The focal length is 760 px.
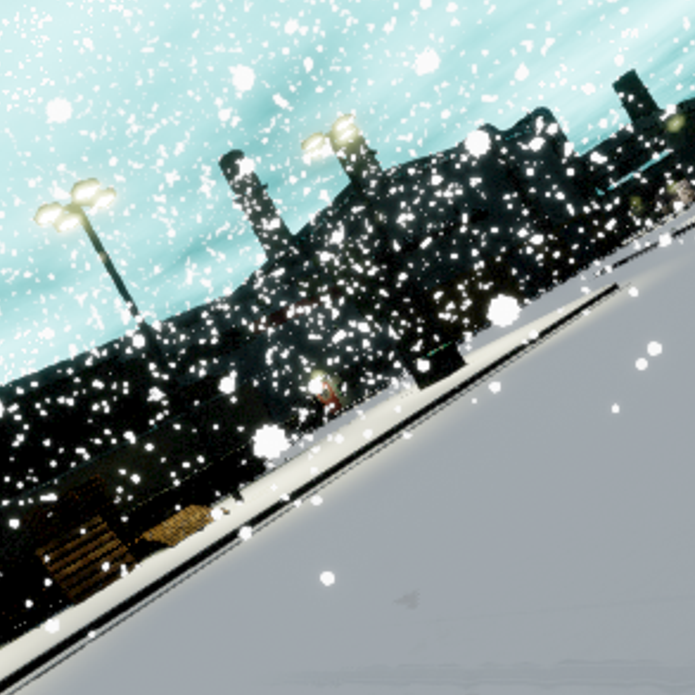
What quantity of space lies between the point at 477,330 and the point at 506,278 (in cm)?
1107

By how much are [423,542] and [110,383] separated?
28.5 metres

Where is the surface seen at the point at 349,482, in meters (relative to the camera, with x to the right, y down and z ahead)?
(0.00, 2.82, 15.46)

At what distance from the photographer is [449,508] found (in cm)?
865

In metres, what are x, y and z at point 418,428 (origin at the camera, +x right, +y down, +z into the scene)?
(1.67, 2.03, 18.57)

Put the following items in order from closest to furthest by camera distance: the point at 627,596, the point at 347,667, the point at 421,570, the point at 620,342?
the point at 627,596
the point at 347,667
the point at 421,570
the point at 620,342

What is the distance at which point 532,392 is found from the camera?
14225 mm

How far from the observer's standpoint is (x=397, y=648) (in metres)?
5.27

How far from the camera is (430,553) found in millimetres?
7236

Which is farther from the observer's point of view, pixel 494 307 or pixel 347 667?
pixel 347 667

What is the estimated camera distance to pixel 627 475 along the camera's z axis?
6487 mm

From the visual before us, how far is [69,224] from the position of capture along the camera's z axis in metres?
22.3

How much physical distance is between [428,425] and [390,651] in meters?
12.8

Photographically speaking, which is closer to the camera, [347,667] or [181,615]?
[347,667]

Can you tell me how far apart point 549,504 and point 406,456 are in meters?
8.00

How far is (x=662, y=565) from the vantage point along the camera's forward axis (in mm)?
4462

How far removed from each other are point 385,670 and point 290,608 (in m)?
3.17

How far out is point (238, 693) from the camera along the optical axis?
6067mm

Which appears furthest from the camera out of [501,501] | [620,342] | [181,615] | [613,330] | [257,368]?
[257,368]

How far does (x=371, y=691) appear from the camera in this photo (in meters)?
4.78

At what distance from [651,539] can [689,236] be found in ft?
115

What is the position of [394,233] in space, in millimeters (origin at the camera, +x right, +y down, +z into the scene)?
(3736, -9324, 65340)

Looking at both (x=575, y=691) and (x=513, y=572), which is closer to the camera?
(x=575, y=691)
